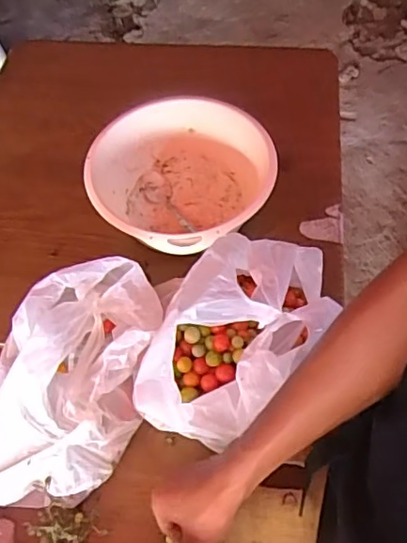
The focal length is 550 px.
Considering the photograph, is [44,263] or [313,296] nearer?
[313,296]

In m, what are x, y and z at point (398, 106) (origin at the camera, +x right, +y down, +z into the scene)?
(0.731, -0.620, 2.012)

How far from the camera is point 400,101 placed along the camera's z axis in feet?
6.616

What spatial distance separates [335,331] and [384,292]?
0.051 metres

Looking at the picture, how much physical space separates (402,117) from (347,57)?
406 millimetres

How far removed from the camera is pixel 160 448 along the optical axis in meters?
0.624

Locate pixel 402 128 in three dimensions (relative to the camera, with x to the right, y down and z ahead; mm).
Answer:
(726, -522, 1956)

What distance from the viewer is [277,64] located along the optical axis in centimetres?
93.8

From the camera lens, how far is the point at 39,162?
0.846 m

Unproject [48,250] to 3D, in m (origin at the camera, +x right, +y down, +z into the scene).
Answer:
(-0.217, -0.030, 0.772)

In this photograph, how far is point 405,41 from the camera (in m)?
2.179

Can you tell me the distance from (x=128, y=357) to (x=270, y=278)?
17.6 cm

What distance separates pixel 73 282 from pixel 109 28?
2124mm

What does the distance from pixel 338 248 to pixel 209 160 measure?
23.8 centimetres

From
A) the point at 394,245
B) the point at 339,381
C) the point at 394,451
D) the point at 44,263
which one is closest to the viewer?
the point at 394,451

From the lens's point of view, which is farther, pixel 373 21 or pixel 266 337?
pixel 373 21

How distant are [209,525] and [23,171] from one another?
1.916 feet

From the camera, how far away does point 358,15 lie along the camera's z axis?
2.318 m

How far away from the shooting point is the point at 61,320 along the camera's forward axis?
0.585 meters

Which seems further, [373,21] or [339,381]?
[373,21]

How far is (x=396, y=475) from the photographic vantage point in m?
0.334

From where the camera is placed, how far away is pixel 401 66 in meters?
2.108

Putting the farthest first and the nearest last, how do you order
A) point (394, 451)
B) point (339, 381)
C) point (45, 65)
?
point (45, 65) → point (339, 381) → point (394, 451)
